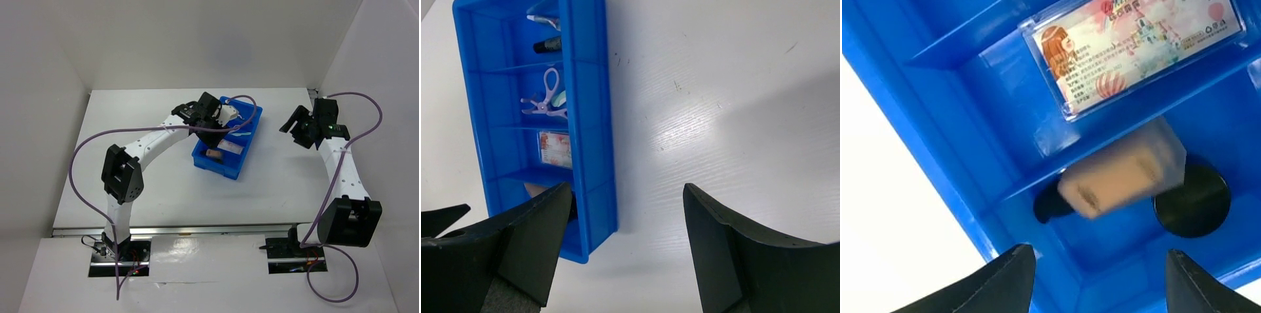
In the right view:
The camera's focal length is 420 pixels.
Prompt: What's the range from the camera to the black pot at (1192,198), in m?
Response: 0.248 m.

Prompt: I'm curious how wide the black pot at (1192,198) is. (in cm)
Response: 4.6 cm.

